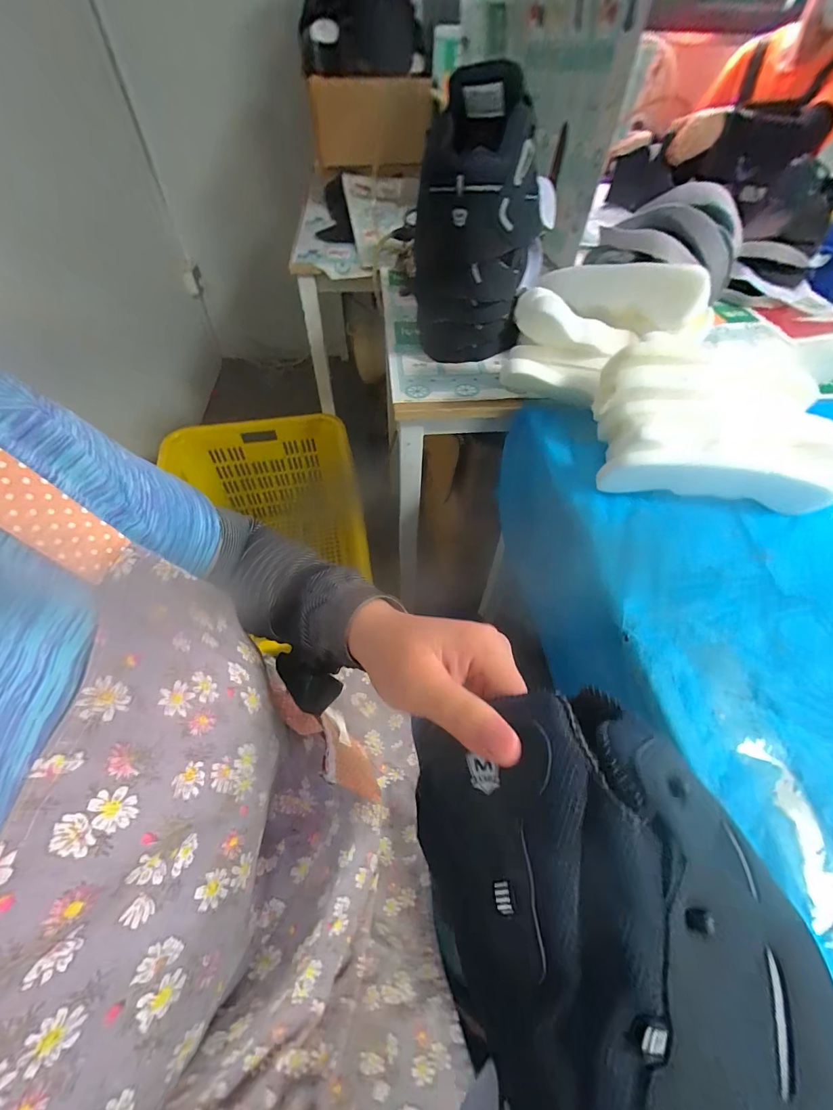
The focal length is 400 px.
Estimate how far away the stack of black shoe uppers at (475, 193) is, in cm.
60.1
